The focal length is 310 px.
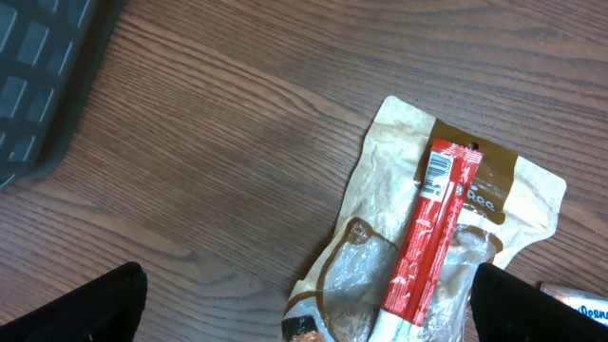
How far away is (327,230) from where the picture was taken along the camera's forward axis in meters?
0.252

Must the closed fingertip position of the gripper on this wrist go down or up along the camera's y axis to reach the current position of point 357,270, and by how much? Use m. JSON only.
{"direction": "down", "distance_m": 0.041}

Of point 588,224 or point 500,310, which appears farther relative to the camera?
point 588,224

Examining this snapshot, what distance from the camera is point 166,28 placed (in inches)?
10.37

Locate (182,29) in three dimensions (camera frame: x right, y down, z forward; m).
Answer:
(-0.105, -0.122, 0.262)

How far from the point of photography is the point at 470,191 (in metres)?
0.225

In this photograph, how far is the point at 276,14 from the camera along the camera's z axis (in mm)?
258

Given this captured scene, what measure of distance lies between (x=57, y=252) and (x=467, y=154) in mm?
344

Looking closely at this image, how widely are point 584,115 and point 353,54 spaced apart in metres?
0.189

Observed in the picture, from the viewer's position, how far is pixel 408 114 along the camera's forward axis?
0.814ft

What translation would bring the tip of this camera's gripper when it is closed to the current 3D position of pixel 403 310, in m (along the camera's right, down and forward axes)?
(0.067, 0.060, 0.112)

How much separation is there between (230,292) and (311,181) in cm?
11.4

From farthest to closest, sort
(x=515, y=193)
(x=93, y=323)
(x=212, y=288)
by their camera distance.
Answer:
(x=212, y=288), (x=515, y=193), (x=93, y=323)

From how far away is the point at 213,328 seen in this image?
25.7cm

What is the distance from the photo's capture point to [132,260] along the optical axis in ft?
0.863

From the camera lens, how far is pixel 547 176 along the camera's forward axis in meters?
0.239

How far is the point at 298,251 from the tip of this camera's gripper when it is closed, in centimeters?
16.1

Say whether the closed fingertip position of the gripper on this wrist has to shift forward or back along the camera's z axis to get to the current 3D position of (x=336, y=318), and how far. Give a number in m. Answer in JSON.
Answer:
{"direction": "forward", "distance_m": 0.130}

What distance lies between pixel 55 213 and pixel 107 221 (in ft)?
0.161

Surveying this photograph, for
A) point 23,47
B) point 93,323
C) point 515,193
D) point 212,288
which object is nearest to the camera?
point 93,323

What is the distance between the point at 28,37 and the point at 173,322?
0.754 feet

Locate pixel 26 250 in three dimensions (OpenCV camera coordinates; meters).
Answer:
(-0.246, 0.069, 0.270)

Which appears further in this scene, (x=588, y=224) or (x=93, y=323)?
(x=588, y=224)

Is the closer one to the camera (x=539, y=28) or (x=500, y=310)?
(x=500, y=310)

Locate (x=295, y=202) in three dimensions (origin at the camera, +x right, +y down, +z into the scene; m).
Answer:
(-0.008, 0.025, 0.254)

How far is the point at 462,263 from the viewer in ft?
0.736

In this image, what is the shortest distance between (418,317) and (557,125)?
0.615 feet
